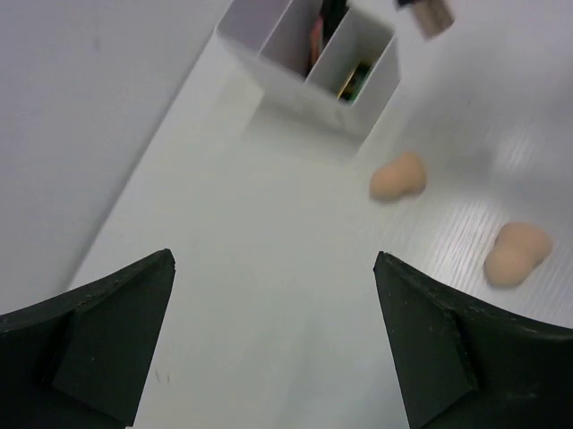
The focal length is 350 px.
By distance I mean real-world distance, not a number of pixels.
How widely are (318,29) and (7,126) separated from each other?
354mm

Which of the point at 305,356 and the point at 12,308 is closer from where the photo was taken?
the point at 305,356

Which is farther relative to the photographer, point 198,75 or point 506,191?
point 198,75

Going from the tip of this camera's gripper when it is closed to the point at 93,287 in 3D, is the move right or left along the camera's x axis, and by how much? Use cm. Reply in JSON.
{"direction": "left", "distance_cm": 5.0}

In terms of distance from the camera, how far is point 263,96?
0.476 metres

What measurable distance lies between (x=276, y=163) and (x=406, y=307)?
1.135 feet

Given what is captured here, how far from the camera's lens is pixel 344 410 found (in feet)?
1.090

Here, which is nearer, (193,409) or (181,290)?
(193,409)

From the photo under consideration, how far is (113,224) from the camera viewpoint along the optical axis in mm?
521

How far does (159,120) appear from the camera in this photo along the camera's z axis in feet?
1.763

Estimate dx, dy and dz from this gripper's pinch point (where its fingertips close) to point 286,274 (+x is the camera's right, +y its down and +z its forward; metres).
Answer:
(0.003, 0.049, 0.244)

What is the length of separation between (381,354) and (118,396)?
0.281 m

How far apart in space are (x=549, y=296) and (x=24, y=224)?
57.4 cm

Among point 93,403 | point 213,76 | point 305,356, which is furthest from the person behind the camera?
point 213,76

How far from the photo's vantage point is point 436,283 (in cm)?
10.4

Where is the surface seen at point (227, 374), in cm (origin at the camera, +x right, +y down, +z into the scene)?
(-6.9, 17.8, 38.8)

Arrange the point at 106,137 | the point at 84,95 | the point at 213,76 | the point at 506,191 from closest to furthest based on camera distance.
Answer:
1. the point at 506,191
2. the point at 84,95
3. the point at 106,137
4. the point at 213,76

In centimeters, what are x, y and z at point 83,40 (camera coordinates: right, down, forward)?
(-24.6, -20.8, 41.4)

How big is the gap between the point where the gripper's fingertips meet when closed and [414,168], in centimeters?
24.1

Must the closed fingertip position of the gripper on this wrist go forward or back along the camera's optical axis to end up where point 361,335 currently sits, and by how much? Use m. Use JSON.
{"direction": "forward", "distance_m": 0.196}

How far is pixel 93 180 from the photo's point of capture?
1.600 ft

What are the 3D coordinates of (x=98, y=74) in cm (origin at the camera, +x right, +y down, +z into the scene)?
(-24.3, -17.9, 44.2)

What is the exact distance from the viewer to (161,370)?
422 millimetres

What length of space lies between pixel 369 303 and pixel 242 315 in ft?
0.478

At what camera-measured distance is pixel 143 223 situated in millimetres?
498

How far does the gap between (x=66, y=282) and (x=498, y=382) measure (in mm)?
584

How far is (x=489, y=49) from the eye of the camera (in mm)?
374
